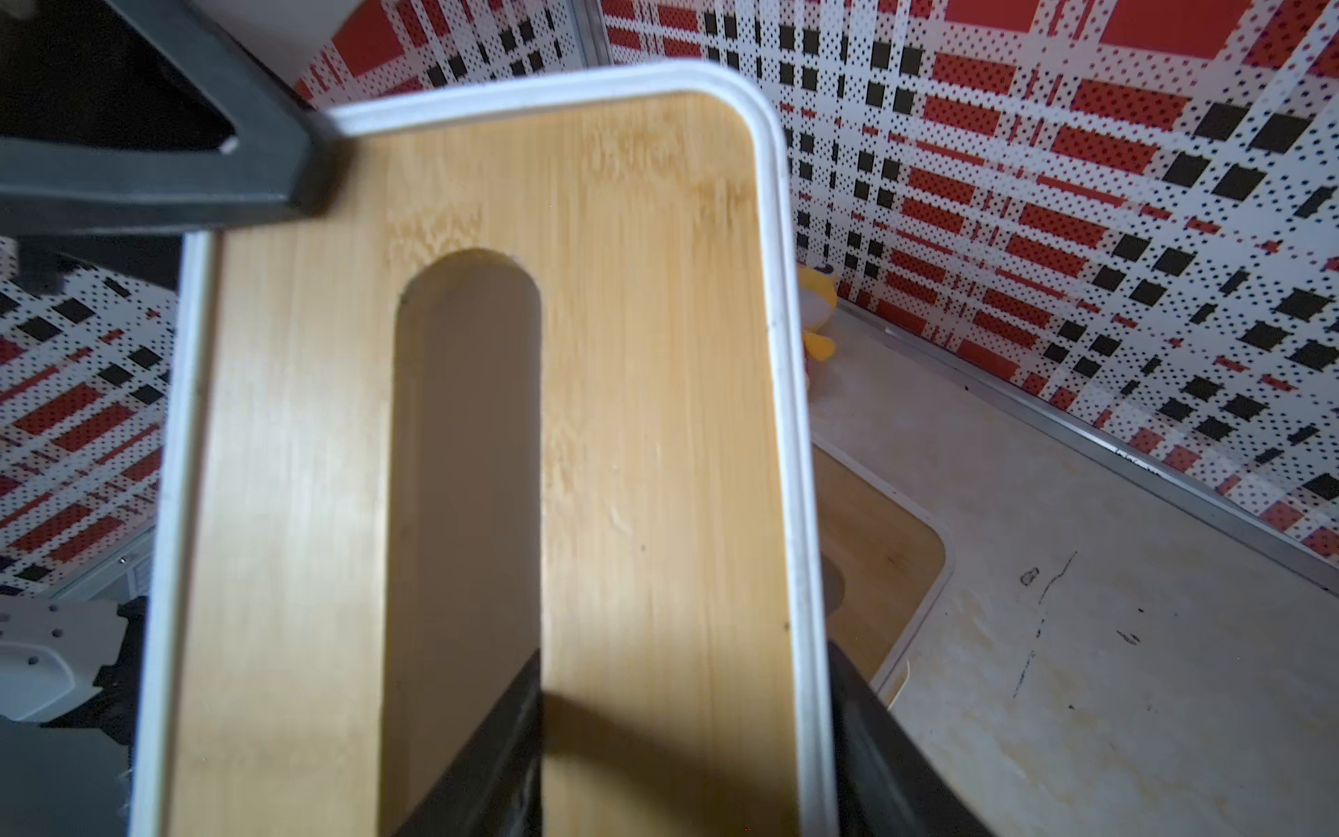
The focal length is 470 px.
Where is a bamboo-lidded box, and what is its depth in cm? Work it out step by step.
Location: (360, 469)
Edge pixels: (166, 457), (808, 447)
Size in the image = √((808 - 166)² + (457 - 447)²) = 642 px
True size ≈ 12.3 cm
Distance = focal length × true size / size in the image = 470 × 12.3 / 642 = 9.0 cm
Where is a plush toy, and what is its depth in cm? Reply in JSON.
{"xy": [820, 298], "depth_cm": 55.5}
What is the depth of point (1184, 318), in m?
0.412
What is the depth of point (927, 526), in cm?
22.0
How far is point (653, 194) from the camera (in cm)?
9.3
